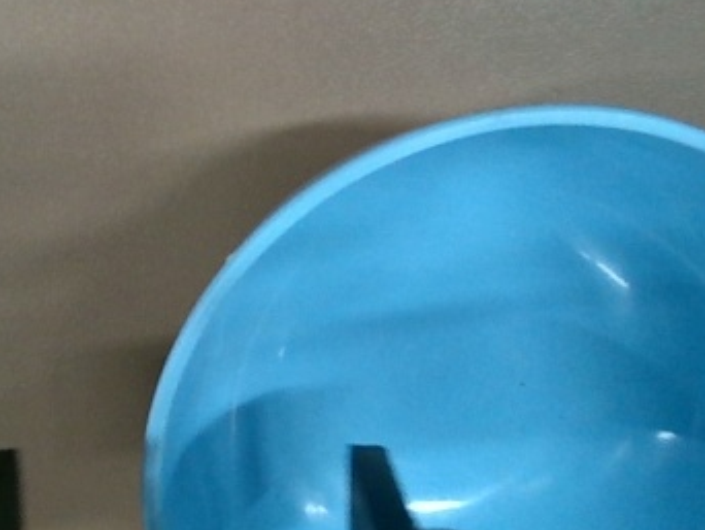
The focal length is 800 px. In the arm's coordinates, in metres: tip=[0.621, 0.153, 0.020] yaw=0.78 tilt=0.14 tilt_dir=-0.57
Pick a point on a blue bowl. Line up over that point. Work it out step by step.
Blue bowl: at (541, 357)
Going straight down, the gripper lands at: (185, 482)
Offset right in the image ≈ 0.081 m
Offset up in the image ≈ 0.015 m
Image right, in the arm's axes = (cos(yaw), sin(yaw)) = (cos(0.78), sin(0.78)) = (0.711, 0.703)
Image up, in the arm's axes = (-sin(yaw), cos(yaw)) = (-0.703, 0.711)
Move = offset right × image right + offset up × image up = 0.081 × (0.711, 0.703) + 0.015 × (-0.703, 0.711) = (0.047, 0.068) m
Goal = tip + move = (0.621, 0.153) + (0.047, 0.068) = (0.668, 0.221) m
Distance to move = √(0.047² + 0.068²) = 0.083 m
Already lined up (within 0.02 m)? 0.083 ≥ 0.02, so no
